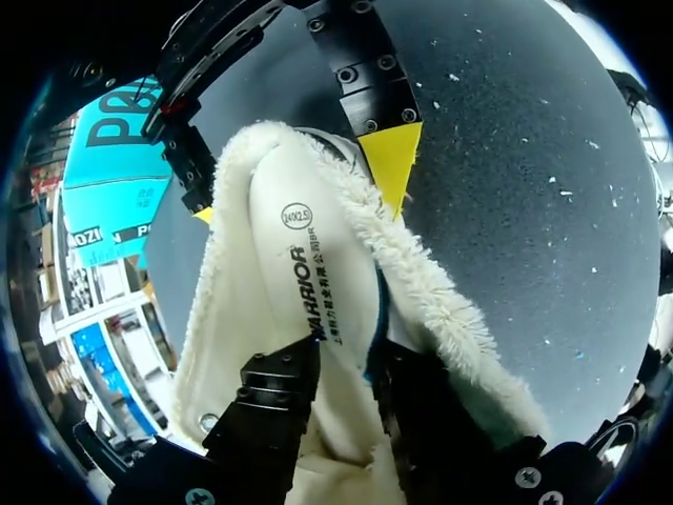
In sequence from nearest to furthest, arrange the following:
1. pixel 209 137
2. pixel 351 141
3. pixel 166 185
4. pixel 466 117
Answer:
pixel 466 117 < pixel 351 141 < pixel 209 137 < pixel 166 185

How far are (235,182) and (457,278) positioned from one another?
0.358ft

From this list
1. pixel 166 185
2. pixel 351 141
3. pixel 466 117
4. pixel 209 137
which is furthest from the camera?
pixel 166 185

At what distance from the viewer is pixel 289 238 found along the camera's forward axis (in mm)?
95

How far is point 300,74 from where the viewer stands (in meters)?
0.10

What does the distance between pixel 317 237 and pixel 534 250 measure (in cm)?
9.8

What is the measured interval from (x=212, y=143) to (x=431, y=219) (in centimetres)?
18.3

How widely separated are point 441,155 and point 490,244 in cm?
4.5

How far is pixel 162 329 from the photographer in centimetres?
158.5

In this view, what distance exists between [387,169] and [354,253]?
3.4 cm

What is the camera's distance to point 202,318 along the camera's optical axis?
0.07 m

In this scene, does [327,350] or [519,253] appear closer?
[519,253]

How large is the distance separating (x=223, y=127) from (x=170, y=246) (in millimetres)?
179

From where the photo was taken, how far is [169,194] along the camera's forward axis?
0.21 metres

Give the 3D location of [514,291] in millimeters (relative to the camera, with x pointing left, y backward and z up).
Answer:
(-79, -79, -15)

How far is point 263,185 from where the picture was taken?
3.65 inches

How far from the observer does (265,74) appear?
0.11 meters

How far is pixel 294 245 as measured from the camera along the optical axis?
0.311 feet

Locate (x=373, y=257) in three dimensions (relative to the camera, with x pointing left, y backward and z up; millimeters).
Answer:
(-11, -81, 0)

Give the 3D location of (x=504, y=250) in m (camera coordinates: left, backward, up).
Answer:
(-0.071, -0.079, 0.003)

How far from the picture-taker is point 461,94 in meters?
0.07

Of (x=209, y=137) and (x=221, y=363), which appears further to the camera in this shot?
(x=209, y=137)
